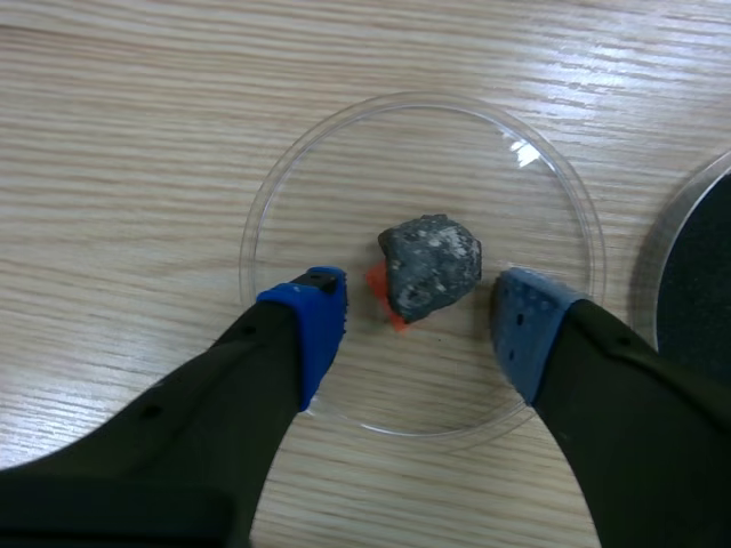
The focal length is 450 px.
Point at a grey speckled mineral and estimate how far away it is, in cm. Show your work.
Position in the image: (430, 265)
Opposite edges: (403, 223), (445, 306)
Size in the image = sqrt((445 - 403)^2 + (306 - 223)^2) = 93 px
True size ≈ 2.1 cm
Depth = focal length * true size / size in the image = 450 * 2.1 / 93 = 10.2 cm
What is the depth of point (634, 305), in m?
0.117
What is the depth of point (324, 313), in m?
0.116
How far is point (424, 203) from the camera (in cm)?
12.0
